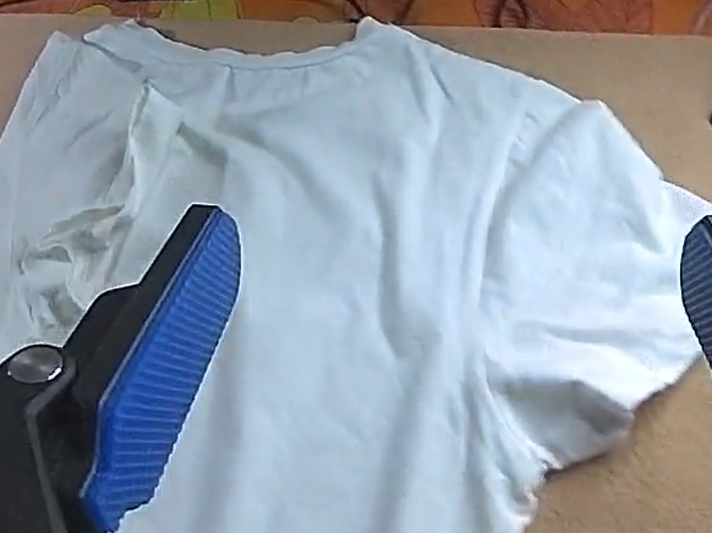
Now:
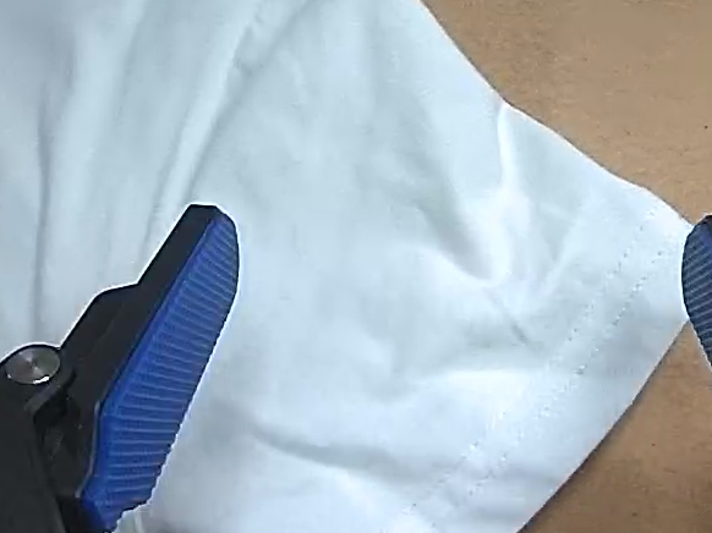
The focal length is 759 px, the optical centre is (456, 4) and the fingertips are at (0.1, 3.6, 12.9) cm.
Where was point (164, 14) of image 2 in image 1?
[459, 133]
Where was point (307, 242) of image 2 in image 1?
[574, 243]
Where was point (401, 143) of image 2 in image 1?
[619, 197]
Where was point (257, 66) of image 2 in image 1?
[525, 162]
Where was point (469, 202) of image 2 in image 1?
[654, 224]
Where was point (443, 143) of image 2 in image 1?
[640, 196]
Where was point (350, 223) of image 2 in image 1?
[596, 233]
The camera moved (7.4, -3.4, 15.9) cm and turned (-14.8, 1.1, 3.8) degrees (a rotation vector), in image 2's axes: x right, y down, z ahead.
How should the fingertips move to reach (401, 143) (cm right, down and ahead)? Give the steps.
Match in image 1: (619, 197)
Lens distortion: small
Without the rotation = (619, 197) rotated by (14.8, -1.1, -3.8) degrees = (605, -14)
Parallax in x = 605 - 401 = 204 px
Pixels from centre = 605 - 456 = 149 px
Depth = (focal length · move right - pixels from centre · move ahead) / parallax = (759 · 7.4 - 149 · 15.9) / 204 = (5616.6 - 2369.1) / 204 = 3247.5 / 204 = 15.9 cm
Right of the camera = (x - centre x) · depth / focal length = (401 - 456) · 15.9 / 759 = -1.2 cm
Down from the camera = (y - centre y) · depth / focal length = (143 - 4) · 15.9 / 759 = 2.9 cm
Offset = (right, down, depth) - fingertips = (-1.2, 2.9, 15.9) - (0.1, 3.6, 12.9) = (-1.3, -0.7, 3.0) cm
Is that point where the fingertips would close? no
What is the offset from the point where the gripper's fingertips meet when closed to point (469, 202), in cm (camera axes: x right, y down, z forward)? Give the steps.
Match in image 1: (654, 224)
Lens distortion: large, but it has little effect on this depth
Without the rotation = (654, 224) rotated by (14.8, -1.1, -3.8) degrees = (639, 9)
Parallax in y = 9 - 202 = -193 px
Pixels from centre = 9 - 4 = 5 px
Depth = (focal length · move down - pixels from centre · move ahead) / parallax = (759 · (-3.4) - 5 · 15.9) / (-193) = (-2580.6 - 79.5) / (-193) = -2660.1 / (-193) = 13.8 cm
Right of the camera = (x - centre x) · depth / focal length = (469 - 456) · 13.8 / 759 = 0.2 cm
Down from the camera = (y - centre y) · depth / focal length = (202 - 4) · 13.8 / 759 = 3.6 cm
Offset = (right, down, depth) - fingertips = (0.2, 3.6, 13.8) - (0.1, 3.6, 12.9) = (0.1, 0.0, 0.9) cm
Is that point where the fingertips would close? maybe
